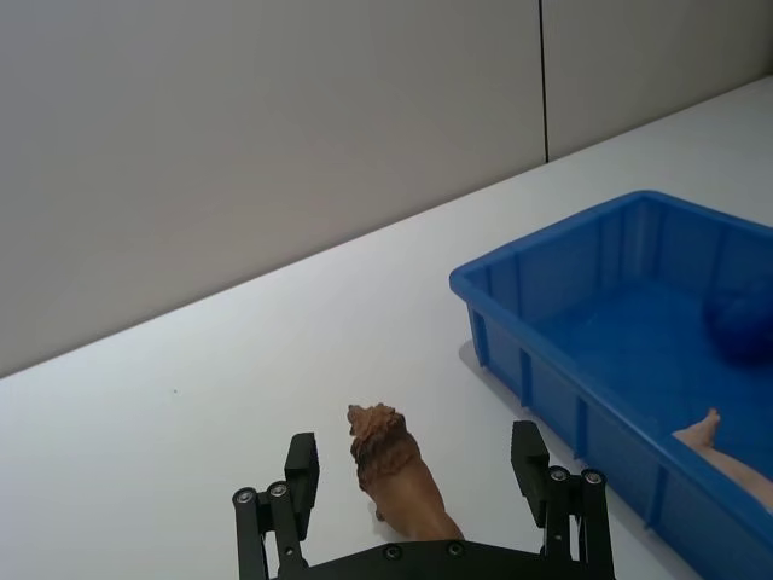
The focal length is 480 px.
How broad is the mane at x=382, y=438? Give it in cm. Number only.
2.6
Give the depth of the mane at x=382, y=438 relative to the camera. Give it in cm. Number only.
20.6
